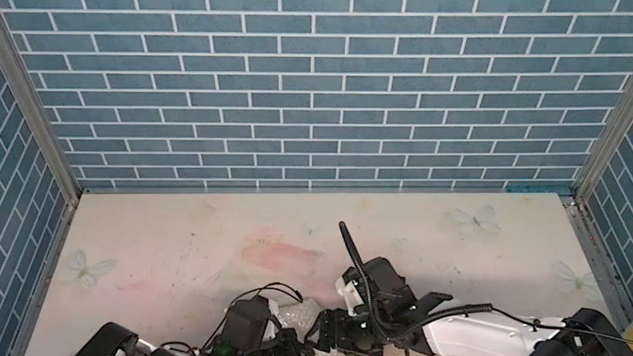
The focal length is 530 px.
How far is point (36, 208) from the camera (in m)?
1.125
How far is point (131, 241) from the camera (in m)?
1.139
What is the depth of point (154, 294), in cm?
105.7
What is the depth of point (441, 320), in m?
0.661
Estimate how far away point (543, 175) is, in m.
1.249
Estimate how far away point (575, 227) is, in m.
1.198
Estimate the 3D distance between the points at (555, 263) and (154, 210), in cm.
87.9
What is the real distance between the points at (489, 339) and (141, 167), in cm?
90.2
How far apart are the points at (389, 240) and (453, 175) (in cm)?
24.4
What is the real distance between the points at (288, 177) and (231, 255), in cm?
25.3
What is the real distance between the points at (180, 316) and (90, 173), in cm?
44.4
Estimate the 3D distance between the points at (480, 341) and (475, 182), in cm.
72.6
